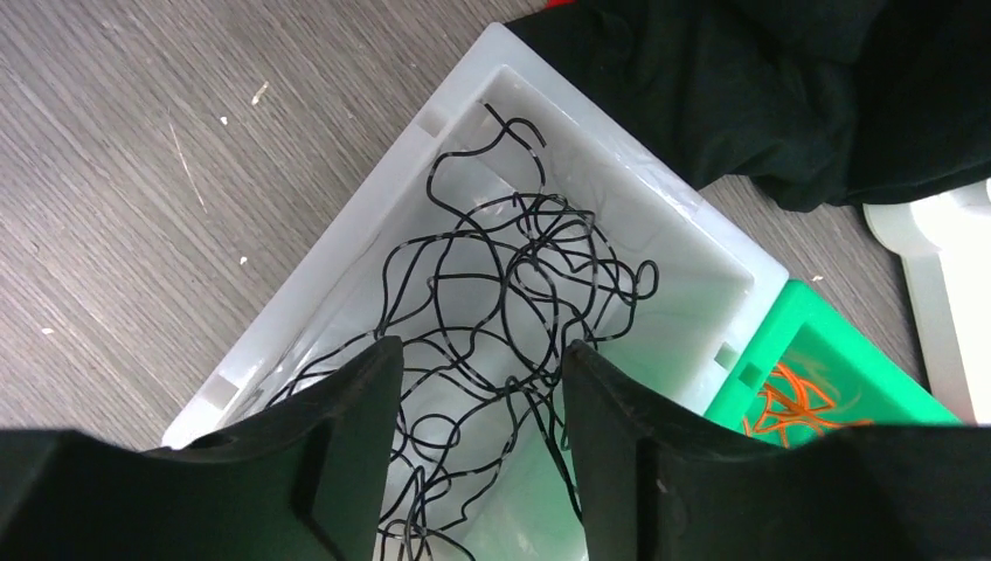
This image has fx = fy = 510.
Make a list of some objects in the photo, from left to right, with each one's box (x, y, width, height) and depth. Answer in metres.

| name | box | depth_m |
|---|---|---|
| white plastic part | [162, 25, 626, 535] | 0.164 |
| black wavy cable | [265, 104, 394, 457] | 0.221 |
| black cloth | [508, 0, 483, 212] | 0.209 |
| green plastic bin | [706, 280, 253, 165] | 0.187 |
| white plastic part | [865, 180, 126, 244] | 0.227 |

